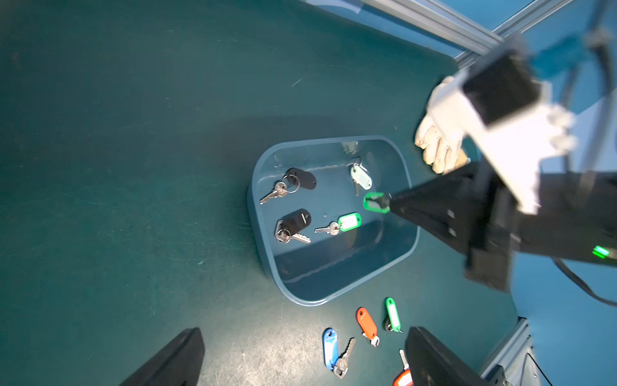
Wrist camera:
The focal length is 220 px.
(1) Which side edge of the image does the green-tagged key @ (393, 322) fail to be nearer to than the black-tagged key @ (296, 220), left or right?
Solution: left
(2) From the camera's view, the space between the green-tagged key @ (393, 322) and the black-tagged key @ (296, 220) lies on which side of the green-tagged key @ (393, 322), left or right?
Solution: left
